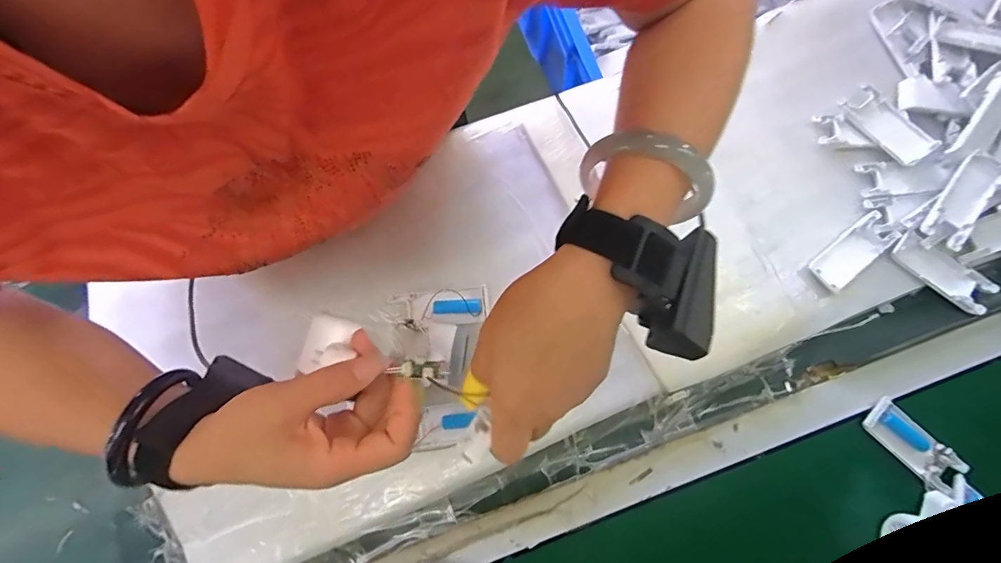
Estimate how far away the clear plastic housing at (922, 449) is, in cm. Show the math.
Opposite edges: (867, 414), (949, 489)
Physical size ≈ 11.5 cm
Size in the image = √((949 − 867)² + (489 − 414)²) = 111 px
Focal length ≈ 460 px
Distance = focal length × physical size / size in the image = 460 × 11.5 / 111 = 47.7 cm
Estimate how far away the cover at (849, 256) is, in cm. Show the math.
Opposite edges: (813, 274), (882, 214)
Physical size ≈ 10.1 cm
Size in the image = √((882 − 813)² + (274 − 214)²) = 91 px
Distance = focal length × physical size / size in the image = 460 × 10.1 / 91 = 51.1 cm
